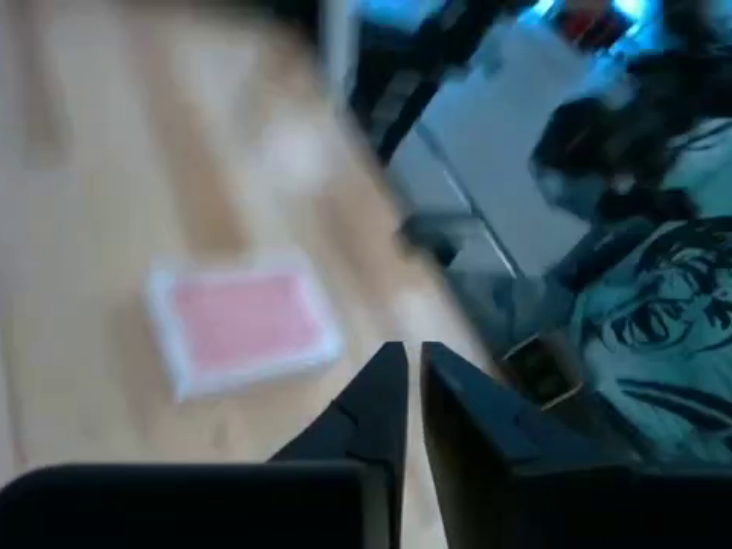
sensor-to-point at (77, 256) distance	23.9 cm
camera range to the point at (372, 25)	55.5 cm
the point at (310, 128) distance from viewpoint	40.4 cm
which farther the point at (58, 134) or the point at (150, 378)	the point at (58, 134)
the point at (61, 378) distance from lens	20.4 cm
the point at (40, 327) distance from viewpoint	21.2 cm
